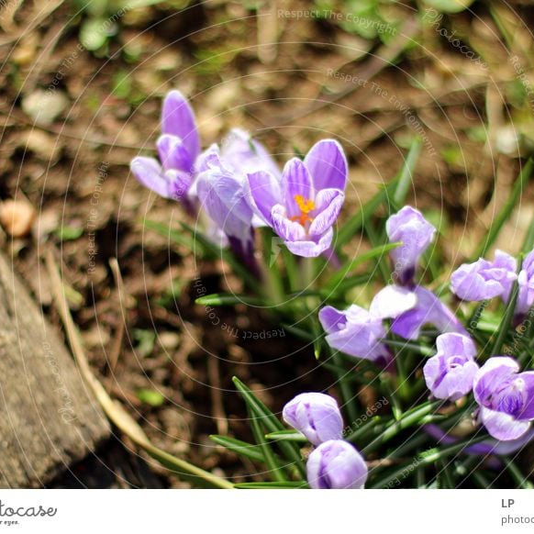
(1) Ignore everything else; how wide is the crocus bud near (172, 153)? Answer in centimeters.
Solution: 2.5 cm
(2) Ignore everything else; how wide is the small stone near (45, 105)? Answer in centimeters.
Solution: 2.3 cm
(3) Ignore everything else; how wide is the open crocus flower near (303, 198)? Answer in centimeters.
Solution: 4.3 cm
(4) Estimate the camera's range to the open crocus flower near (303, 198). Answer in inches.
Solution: 15.9 in
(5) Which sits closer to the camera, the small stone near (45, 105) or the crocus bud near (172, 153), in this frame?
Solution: the crocus bud
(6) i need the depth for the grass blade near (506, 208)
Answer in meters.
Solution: 0.436 m
